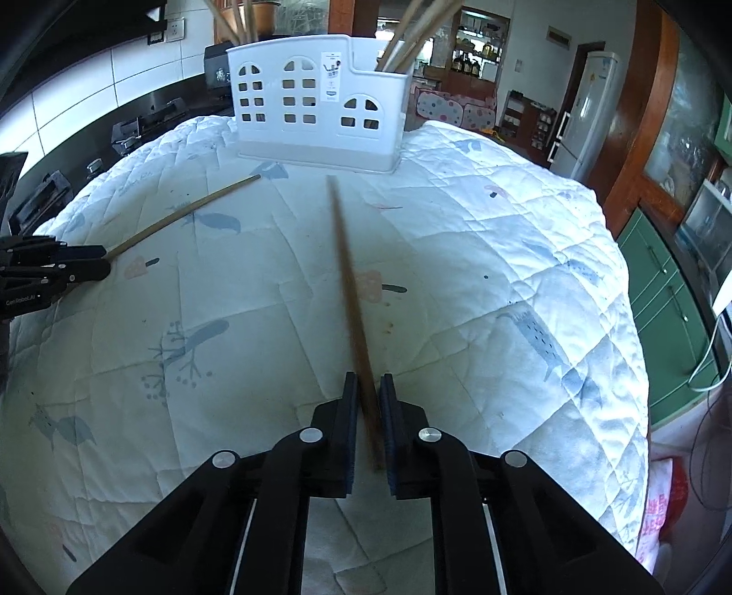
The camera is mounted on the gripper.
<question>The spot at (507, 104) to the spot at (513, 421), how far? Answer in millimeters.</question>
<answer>Roughly 4455 millimeters in a straight line.</answer>
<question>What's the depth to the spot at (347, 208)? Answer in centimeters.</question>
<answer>Its depth is about 21.6 centimeters.</answer>
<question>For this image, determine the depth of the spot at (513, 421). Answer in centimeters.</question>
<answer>It's roughly 12.1 centimeters from the lens.</answer>
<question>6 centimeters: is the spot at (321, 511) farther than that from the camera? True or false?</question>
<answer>True.</answer>
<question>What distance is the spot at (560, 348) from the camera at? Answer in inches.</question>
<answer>Its depth is about 5.8 inches.</answer>
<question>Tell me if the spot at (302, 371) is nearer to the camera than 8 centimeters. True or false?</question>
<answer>False.</answer>
